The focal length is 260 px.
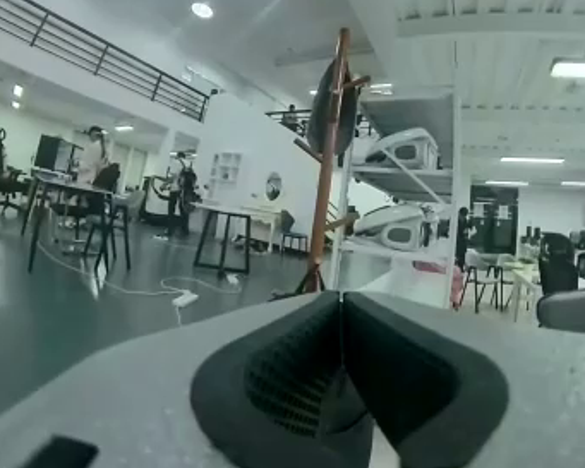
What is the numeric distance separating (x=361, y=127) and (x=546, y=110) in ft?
14.327

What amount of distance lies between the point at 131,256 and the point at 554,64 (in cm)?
476.8

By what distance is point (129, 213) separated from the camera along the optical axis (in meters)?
2.476

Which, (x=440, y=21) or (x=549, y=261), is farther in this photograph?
(x=440, y=21)

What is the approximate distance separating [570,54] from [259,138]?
5.587m

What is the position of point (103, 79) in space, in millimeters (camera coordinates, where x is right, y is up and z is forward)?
(-4024, 2835, 4217)

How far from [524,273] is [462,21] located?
7.771 feet

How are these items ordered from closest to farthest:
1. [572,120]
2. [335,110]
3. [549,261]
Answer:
[335,110] < [549,261] < [572,120]

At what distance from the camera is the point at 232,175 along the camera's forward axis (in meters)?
5.680

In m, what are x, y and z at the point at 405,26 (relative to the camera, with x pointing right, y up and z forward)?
(0.919, 1.721, 1.572)

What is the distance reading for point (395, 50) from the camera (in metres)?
1.834

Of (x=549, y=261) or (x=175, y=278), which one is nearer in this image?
(x=549, y=261)

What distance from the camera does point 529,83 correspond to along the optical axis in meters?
1.890

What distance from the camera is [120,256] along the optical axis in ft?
9.683

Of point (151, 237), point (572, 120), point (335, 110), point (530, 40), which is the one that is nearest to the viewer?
point (335, 110)

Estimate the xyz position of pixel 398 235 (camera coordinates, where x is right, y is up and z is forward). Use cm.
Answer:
(53.2, -2.4, 125.5)

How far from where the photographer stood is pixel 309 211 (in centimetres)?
495.0

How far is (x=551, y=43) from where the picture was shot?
3.927 feet

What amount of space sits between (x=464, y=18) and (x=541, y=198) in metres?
5.719

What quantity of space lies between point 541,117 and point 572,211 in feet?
12.262

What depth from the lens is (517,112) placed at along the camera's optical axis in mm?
2557

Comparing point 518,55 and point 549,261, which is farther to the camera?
point 518,55

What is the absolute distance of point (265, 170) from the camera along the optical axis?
5.404m
